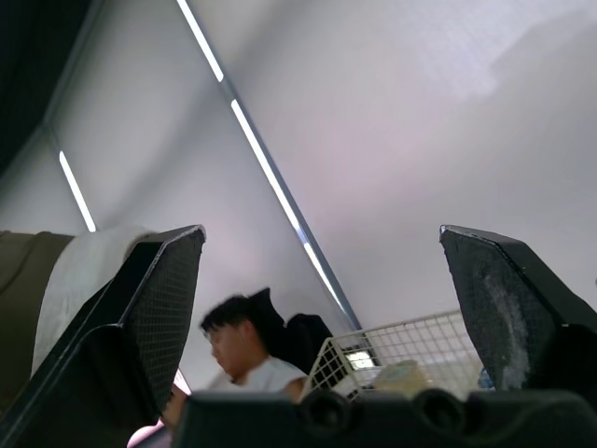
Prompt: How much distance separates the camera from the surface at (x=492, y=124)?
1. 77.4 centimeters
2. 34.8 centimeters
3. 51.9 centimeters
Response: 1. 77.4 centimeters

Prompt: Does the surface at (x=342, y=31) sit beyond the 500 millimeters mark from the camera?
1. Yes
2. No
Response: 1. Yes

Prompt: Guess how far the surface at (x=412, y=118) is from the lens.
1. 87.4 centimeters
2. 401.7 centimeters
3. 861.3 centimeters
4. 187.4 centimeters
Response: 1. 87.4 centimeters

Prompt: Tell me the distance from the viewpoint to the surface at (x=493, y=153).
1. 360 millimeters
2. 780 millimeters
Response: 2. 780 millimeters

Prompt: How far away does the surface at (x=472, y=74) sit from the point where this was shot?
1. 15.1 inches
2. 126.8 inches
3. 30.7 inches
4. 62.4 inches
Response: 3. 30.7 inches

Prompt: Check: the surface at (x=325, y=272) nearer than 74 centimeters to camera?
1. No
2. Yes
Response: 1. No

